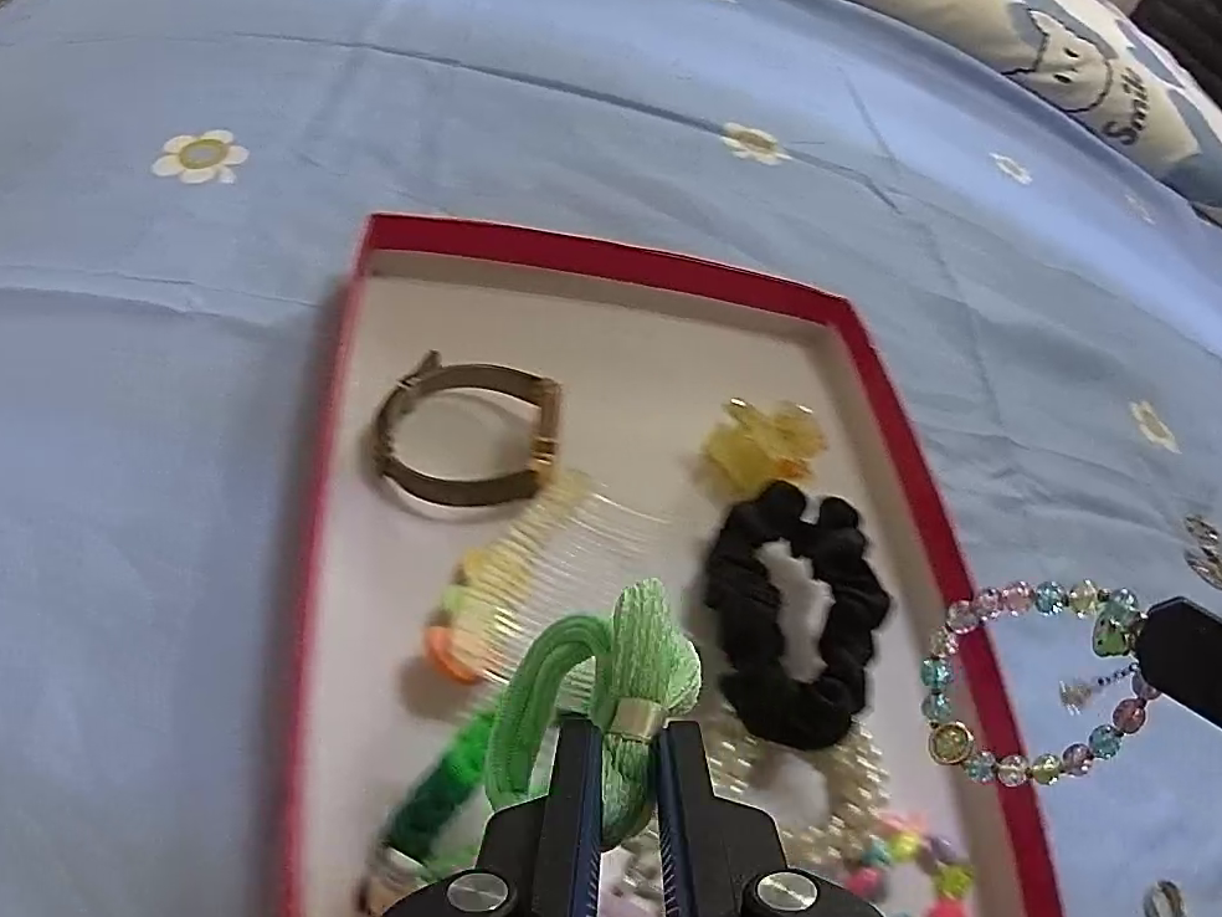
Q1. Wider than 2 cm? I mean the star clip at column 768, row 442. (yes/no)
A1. Yes

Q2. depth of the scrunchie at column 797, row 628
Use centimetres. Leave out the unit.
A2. 22.3

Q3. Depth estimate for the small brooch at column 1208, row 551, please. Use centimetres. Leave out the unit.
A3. 38.9

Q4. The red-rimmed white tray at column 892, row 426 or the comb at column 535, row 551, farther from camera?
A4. red-rimmed white tray

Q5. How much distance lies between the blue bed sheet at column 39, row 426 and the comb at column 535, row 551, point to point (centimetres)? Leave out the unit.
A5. 17.4

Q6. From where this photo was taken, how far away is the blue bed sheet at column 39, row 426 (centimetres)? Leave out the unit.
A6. 19.6

